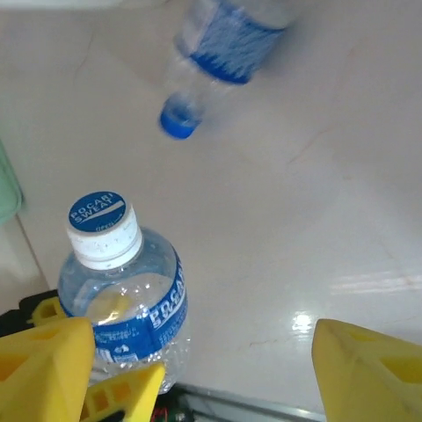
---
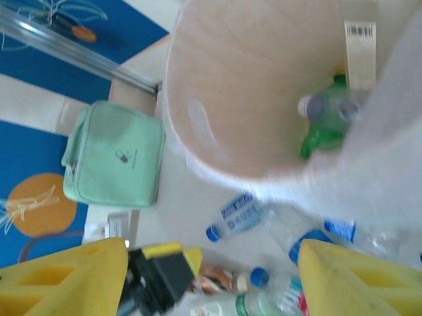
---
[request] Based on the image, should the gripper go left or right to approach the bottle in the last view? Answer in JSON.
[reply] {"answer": "right"}
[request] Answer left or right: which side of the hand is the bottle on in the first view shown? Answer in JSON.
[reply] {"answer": "left"}
